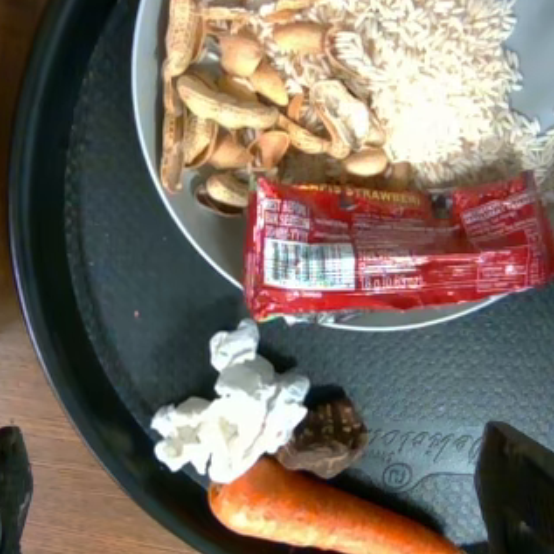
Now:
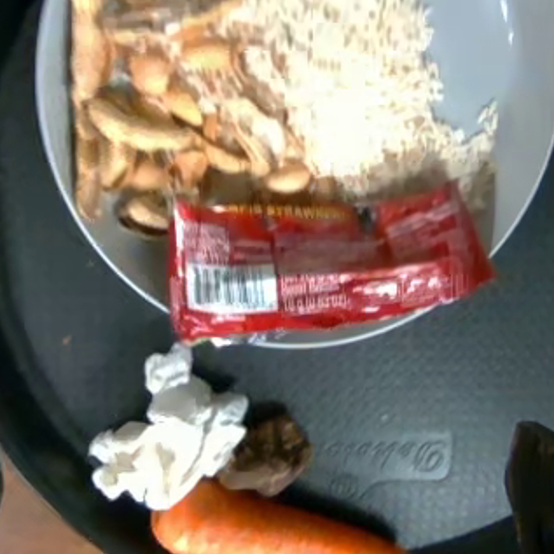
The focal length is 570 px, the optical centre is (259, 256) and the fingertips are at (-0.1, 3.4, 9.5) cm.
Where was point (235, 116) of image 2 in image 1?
[322, 96]
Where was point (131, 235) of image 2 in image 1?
[209, 211]
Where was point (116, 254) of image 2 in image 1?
[194, 229]
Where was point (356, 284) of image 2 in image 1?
[433, 267]
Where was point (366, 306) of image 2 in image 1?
[441, 290]
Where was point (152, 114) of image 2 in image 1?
[239, 93]
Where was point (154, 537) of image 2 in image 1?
[211, 511]
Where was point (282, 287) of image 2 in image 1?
[360, 266]
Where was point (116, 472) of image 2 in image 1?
[179, 445]
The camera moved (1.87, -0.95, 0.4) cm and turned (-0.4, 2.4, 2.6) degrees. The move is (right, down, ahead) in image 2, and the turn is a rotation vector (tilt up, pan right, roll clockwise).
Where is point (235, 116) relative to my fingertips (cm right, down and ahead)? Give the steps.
Same point in image 1: (322, 96)
Lens distortion: small
Corrected for the turn = (322, 96) rotated by (0.4, -2.4, -2.6) degrees = (291, 90)
Parallax in x = 291 − 235 = 56 px
Pixels from centre = 291 − 259 = 32 px
Depth = (focal length × move right − pixels from centre × move ahead) / parallax = (570 × 1.87 − 32 × 0.4) / 56 = (1065.9 − 12.8) / 56 = 1053.1 / 56 = 18.8 cm
Right of the camera = (x − centre x) × depth / focal length = (235 − 259) × 18.8 / 570 = -0.8 cm
Down from the camera = (y − centre y) × depth / focal length = (116 − 256) × 18.8 / 570 = -4.6 cm
From the fingertips = (right, down, depth) − fingertips = (-0.8, -4.6, 18.8) − (-0.1, 3.4, 9.5) = (-0.7, -8.0, 9.3) cm
Would closing now pinch that exact spot? no
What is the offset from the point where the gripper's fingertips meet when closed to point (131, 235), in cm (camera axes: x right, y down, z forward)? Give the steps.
Same point in image 1: (209, 211)
Lens distortion: small
Corrected for the turn = (209, 211) rotated by (0.4, -2.4, -2.6) degrees = (183, 210)
Parallax in x = 183 − 131 = 52 px
Pixels from centre = 183 − 259 = -76 px
Depth = (focal length × move right − pixels from centre × move ahead) / parallax = (570 × 1.87 − (-76) × 0.4) / 52 = (1065.9 − (-30.4)) / 52 = 1096.3 / 52 = 21.1 cm
Right of the camera = (x − centre x) × depth / focal length = (131 − 259) × 21.1 / 570 = -4.7 cm
Down from the camera = (y − centre y) × depth / focal length = (235 − 256) × 21.1 / 570 = -0.8 cm
From the fingertips = (right, down, depth) − fingertips = (-4.7, -0.8, 21.1) − (-0.1, 3.4, 9.5) = (-4.6, -4.2, 11.6) cm
Would closing now pinch that exact spot? no
